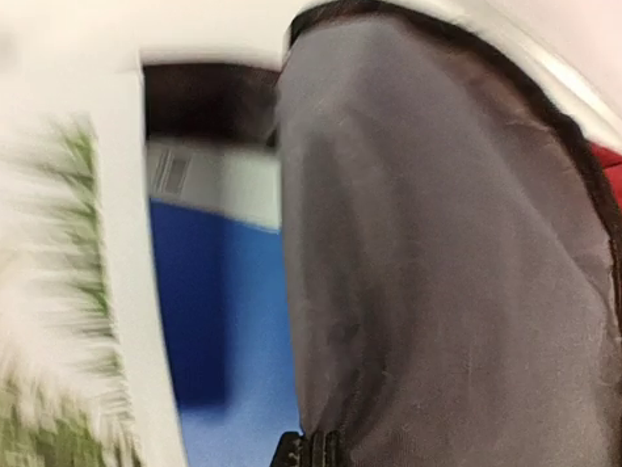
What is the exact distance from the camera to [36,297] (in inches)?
5.17

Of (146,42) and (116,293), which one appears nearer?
(116,293)

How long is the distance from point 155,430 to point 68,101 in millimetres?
127

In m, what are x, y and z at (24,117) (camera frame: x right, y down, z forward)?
(-0.098, -0.039, 0.129)

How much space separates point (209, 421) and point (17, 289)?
0.482 feet

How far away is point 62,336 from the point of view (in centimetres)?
13.7

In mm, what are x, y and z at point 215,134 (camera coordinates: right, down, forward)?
(-62, -64, 284)

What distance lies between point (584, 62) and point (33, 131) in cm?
41.3

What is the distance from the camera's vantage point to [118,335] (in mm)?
150

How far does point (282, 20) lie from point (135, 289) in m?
0.256

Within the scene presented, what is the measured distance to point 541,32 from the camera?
34.4 cm

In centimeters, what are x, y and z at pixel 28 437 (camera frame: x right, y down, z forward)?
(-9.9, 7.2, 12.6)

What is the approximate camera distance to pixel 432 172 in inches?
8.57

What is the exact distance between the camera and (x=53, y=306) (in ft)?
0.444

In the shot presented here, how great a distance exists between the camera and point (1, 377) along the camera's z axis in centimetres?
12.2

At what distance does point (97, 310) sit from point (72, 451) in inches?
2.15

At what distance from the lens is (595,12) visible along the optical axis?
28.9 centimetres

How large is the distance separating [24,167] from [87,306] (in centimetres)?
5.2

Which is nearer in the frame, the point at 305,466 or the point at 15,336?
the point at 305,466

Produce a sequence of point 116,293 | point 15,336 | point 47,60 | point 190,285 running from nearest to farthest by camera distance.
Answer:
1. point 15,336
2. point 116,293
3. point 190,285
4. point 47,60

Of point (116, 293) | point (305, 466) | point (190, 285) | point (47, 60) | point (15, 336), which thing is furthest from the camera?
point (47, 60)

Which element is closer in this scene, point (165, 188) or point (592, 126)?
point (165, 188)

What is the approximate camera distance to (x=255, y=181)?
0.919 ft
